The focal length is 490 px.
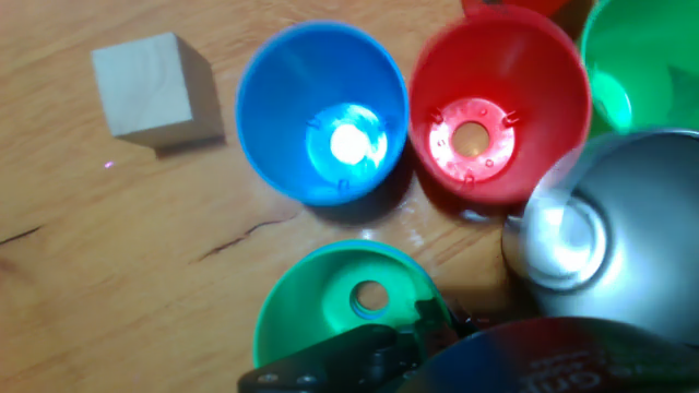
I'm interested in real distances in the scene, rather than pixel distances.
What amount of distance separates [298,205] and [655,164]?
7.59 inches

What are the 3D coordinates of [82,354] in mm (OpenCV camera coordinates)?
(-176, 100, 319)

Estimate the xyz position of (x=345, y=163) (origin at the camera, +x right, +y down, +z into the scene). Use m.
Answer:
(-0.007, -0.022, 0.306)

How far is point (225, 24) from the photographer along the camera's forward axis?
1.036ft

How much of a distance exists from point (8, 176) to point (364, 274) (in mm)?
244

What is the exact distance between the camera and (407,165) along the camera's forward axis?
1.007 feet

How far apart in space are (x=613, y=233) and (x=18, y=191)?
0.370 m

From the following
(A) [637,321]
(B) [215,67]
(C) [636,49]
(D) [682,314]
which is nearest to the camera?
(D) [682,314]

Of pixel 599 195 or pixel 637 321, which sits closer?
pixel 637 321

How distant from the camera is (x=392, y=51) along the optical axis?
0.309 meters

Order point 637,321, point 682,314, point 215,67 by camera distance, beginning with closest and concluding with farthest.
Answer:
1. point 682,314
2. point 637,321
3. point 215,67

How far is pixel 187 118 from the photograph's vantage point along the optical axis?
0.262 meters

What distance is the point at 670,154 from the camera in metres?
0.194

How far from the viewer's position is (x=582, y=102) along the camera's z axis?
21.2cm

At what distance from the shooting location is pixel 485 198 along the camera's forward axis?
23.4 cm

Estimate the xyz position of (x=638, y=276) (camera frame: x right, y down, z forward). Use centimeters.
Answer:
(14.8, 4.1, 26.1)

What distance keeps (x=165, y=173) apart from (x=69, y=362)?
0.452 ft

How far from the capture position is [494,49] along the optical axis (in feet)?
0.788

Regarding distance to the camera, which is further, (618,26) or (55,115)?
(55,115)

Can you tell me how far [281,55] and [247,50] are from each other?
10.2 centimetres

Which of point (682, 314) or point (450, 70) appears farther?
point (450, 70)

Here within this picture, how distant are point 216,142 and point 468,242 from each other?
17.0 centimetres

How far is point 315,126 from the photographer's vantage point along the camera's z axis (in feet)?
1.004
